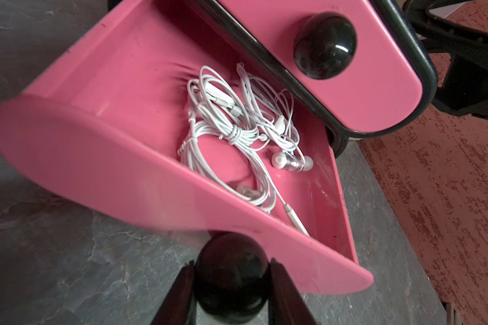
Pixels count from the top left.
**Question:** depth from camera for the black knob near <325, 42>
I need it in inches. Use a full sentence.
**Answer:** The black knob near <325, 42> appears at a camera distance of 4.4 in.

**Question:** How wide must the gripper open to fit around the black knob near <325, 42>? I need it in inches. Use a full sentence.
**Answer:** A grasp on the black knob near <325, 42> requires a jaw opening of about 1.2 in.

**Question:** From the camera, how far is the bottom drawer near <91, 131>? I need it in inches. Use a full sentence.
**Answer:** In camera coordinates, the bottom drawer near <91, 131> has a depth of 2.6 in.

